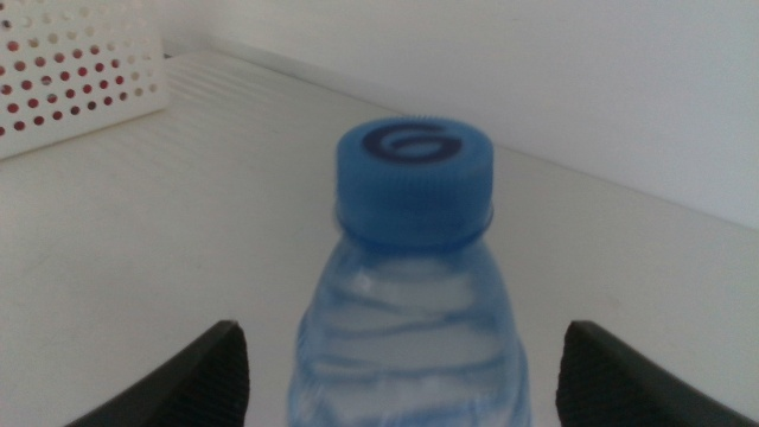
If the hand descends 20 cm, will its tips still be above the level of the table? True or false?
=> False
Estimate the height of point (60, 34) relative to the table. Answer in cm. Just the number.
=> 9.6
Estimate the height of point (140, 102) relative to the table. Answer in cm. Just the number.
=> 1.9
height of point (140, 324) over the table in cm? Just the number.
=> 0.0
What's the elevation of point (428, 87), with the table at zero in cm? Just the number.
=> 3.2
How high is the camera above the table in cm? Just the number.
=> 21.2
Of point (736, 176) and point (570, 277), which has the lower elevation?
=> point (570, 277)
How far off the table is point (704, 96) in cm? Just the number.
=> 8.4
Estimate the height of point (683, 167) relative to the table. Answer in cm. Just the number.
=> 3.1
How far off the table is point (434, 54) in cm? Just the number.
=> 6.6
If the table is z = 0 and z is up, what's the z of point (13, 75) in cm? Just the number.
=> 7.1
